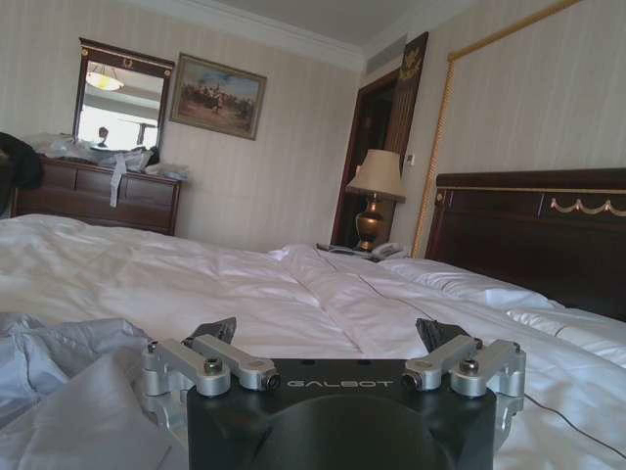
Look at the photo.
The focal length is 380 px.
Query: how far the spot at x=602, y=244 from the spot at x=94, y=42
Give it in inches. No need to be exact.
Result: Roughly 150 inches.
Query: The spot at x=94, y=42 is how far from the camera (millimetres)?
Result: Roughly 3221 millimetres.
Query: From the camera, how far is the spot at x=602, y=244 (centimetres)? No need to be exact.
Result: Roughly 140 centimetres.
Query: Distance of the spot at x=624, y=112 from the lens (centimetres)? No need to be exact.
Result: Roughly 144 centimetres.
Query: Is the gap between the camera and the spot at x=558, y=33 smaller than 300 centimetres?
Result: Yes.
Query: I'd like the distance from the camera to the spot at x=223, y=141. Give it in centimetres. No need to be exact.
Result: Roughly 370 centimetres.
